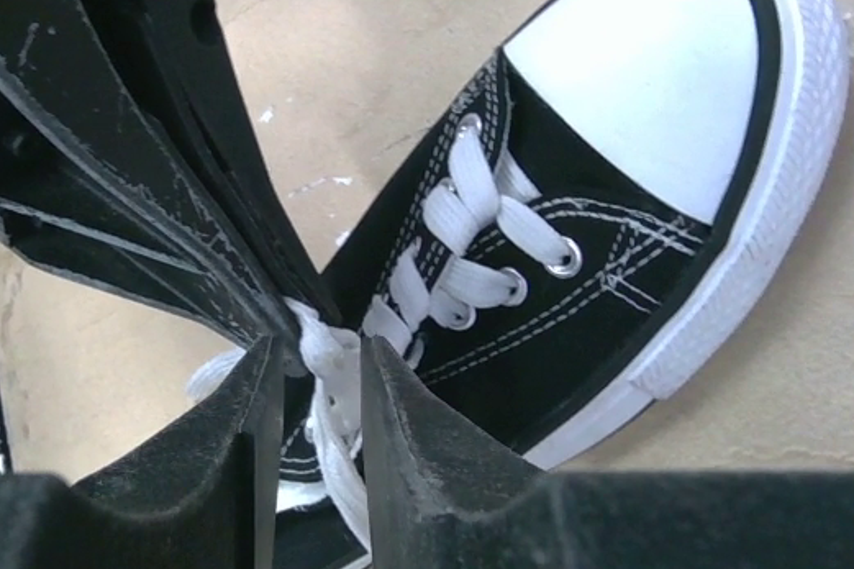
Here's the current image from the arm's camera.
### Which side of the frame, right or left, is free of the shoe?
left

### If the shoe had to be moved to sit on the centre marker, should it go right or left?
left

